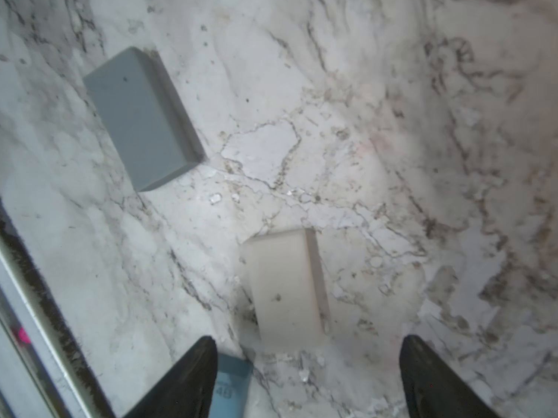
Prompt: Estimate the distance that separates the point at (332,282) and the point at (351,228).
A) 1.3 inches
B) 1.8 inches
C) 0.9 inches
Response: C

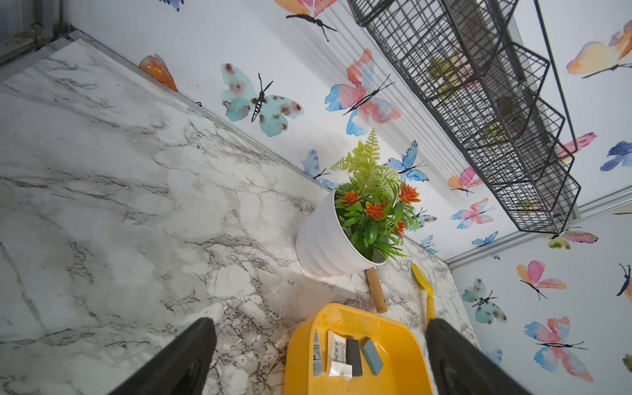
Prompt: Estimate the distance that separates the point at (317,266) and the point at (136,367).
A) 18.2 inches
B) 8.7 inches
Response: B

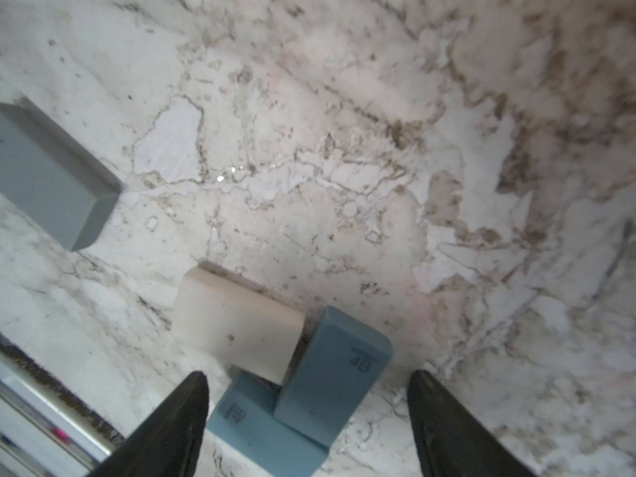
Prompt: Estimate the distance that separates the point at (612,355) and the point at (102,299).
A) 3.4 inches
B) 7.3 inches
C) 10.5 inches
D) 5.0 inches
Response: B

